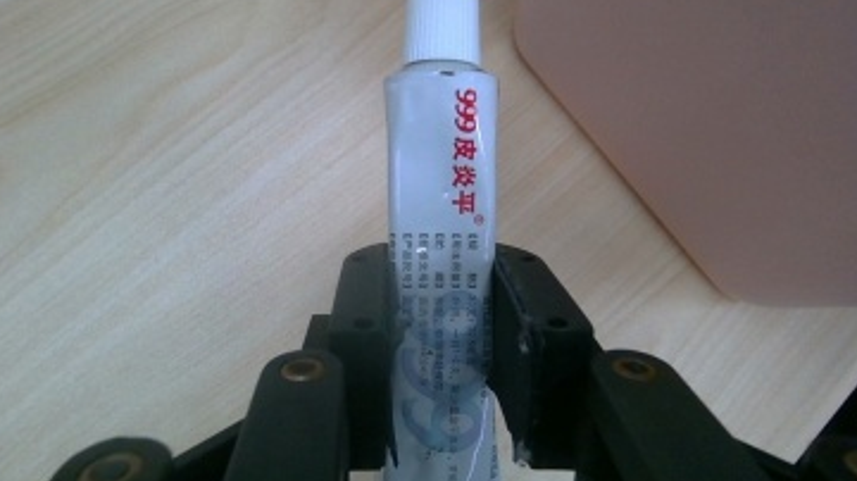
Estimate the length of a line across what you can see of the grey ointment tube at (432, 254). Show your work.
Actual span ≈ 2.0 cm
Edge pixels: (389, 254), (493, 254)
Apparent span = 493 - 389 = 104 px
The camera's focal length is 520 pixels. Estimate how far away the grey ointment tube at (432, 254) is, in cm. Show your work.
Depth = focal length × actual span / apparent span = 520 × 2.0 / 104 = 10.0 cm
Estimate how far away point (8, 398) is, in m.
0.146
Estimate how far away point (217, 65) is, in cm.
17.0
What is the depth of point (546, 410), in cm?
7.8
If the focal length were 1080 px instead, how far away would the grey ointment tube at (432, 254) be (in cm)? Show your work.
Depth = focal length × actual span / apparent span = 1080 × 2.0 / 104 = 20.8 cm
